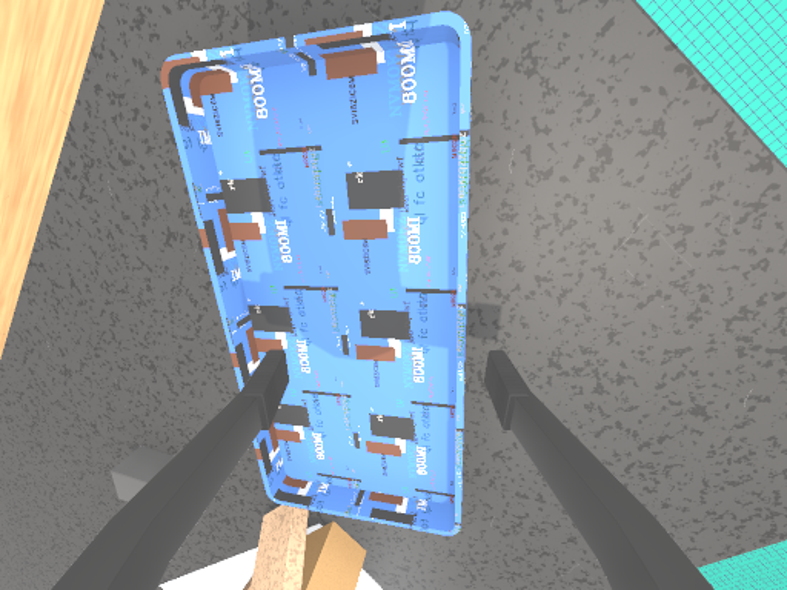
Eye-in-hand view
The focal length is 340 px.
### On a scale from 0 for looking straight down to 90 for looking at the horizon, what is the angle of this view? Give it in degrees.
25 degrees.

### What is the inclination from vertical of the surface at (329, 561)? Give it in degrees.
0 degrees.

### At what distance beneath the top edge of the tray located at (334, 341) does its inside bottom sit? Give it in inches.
0.9 inches.

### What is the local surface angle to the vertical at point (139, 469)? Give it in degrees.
0 degrees.

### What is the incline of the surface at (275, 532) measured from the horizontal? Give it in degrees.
65 degrees.

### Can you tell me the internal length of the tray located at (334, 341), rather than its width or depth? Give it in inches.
12.4 inches.

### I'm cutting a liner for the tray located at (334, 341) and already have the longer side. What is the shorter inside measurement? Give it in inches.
6.0 inches.

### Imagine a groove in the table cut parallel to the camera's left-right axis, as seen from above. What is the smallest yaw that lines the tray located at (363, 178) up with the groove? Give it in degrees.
87 degrees.

